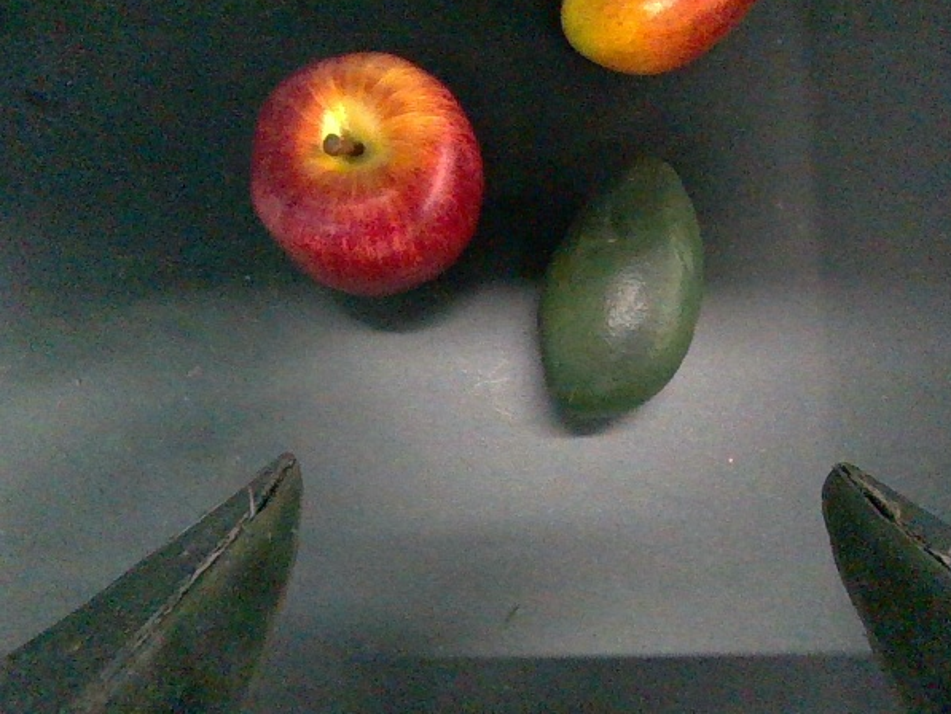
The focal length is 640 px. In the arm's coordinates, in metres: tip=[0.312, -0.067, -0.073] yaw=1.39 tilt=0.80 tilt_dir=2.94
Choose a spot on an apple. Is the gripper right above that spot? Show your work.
Apple: at (368, 172)
Spot straight below the gripper: (520, 504)
Gap right in the image ≈ -0.051 m
Gap up in the image ≈ 0.094 m
Image right, in the arm's axes = (cos(yaw), sin(yaw)) = (cos(1.39), sin(1.39)) = (0.180, 0.984)
Image up, in the arm's axes = (-sin(yaw), cos(yaw)) = (-0.984, 0.180)
Move = gap right * image right + gap up * image up = -0.051 * (0.180, 0.984) + 0.094 * (-0.984, 0.180) = (-0.102, -0.033) m
New position = tip + move = (0.312, -0.067) + (-0.102, -0.033) = (0.210, -0.100) m
Distance to move = sqrt((-0.102)^2 + (-0.033)^2) = 0.107 m
Lined up (within 0.02 m)? 0.107 >= 0.02, so no
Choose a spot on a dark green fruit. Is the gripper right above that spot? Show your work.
Dark green fruit: at (622, 290)
Spot straight below the gripper: (520, 504)
Gap right in the image ≈ 0.029 m
Gap up in the image ≈ 0.064 m
Image right, in the arm's axes = (cos(yaw), sin(yaw)) = (cos(1.39), sin(1.39)) = (0.180, 0.984)
Image up, in the arm's axes = (-sin(yaw), cos(yaw)) = (-0.984, 0.180)
Move = gap right * image right + gap up * image up = 0.029 * (0.180, 0.984) + 0.064 * (-0.984, 0.180) = (-0.058, 0.040) m
New position = tip + move = (0.312, -0.067) + (-0.058, 0.040) = (0.254, -0.027) m
Distance to move = sqrt((-0.058)^2 + 0.040^2) = 0.070 m
Lined up (within 0.02 m)? 0.070 >= 0.02, so no
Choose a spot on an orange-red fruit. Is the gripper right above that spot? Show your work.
Orange-red fruit: at (669, 3)
Spot straight below the gripper: (520, 504)
Gap right in the image ≈ 0.047 m
Gap up in the image ≈ 0.169 m
Image right, in the arm's axes = (cos(yaw), sin(yaw)) = (cos(1.39), sin(1.39)) = (0.180, 0.984)
Image up, in the arm's axes = (-sin(yaw), cos(yaw)) = (-0.984, 0.180)
Move = gap right * image right + gap up * image up = 0.047 * (0.180, 0.984) + 0.169 * (-0.984, 0.180) = (-0.158, 0.077) m
New position = tip + move = (0.312, -0.067) + (-0.158, 0.077) = (0.154, 0.010) m
Distance to move = sqrt((-0.158)^2 + 0.077^2) = 0.176 m
Lined up (within 0.02 m)? 0.176 >= 0.02, so no
